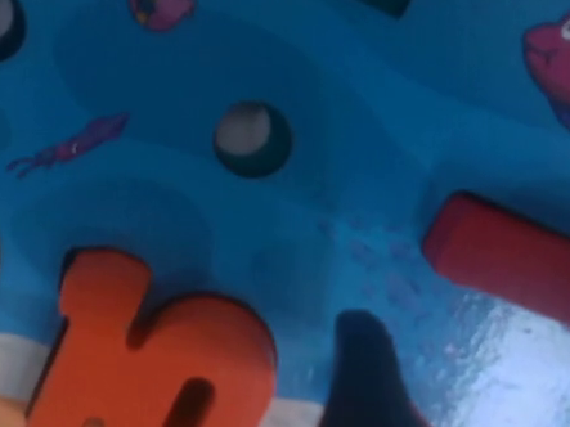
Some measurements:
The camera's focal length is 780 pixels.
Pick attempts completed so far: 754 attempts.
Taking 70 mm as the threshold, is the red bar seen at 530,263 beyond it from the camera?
yes
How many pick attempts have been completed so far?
754 attempts
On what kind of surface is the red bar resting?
The red bar is resting on a blue surface decorated with pictures of sea creatures.
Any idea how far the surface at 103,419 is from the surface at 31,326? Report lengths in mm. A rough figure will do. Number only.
22
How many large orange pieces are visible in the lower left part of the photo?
There is one large orange piece in the lower left part of the photo.
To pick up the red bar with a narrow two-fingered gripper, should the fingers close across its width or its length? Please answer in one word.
Width
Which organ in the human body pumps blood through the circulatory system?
The heart
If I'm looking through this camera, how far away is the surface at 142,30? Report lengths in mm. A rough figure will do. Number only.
127
